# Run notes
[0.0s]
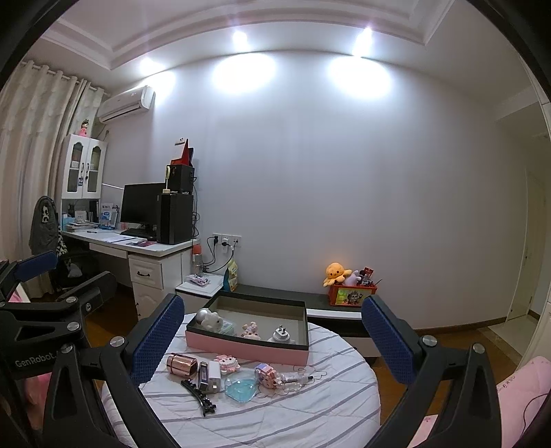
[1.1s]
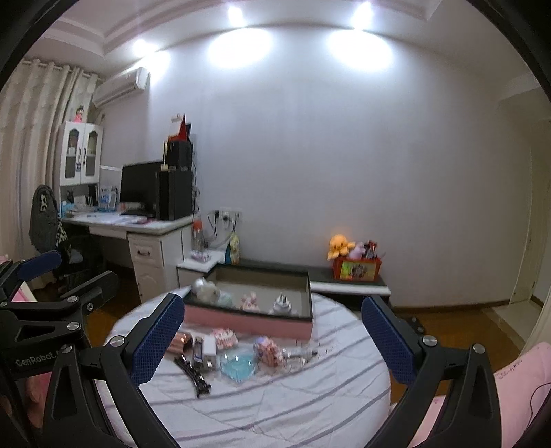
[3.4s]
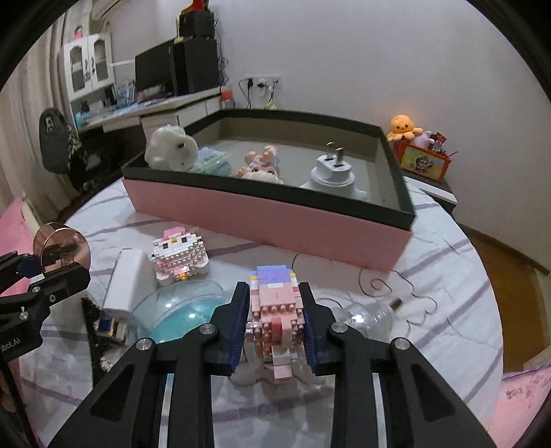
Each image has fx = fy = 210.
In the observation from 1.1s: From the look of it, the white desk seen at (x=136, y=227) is 3.8 feet from the camera.
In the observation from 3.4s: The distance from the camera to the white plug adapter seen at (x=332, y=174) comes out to 0.5 feet.
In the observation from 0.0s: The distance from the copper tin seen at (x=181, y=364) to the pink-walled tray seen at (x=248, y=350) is 0.5 feet.
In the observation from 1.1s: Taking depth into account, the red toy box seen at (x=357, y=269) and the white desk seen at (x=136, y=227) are 4.7 feet apart.
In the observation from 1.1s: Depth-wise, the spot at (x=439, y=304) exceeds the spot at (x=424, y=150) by 0.7 feet.
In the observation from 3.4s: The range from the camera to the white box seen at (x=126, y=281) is 0.4 feet.
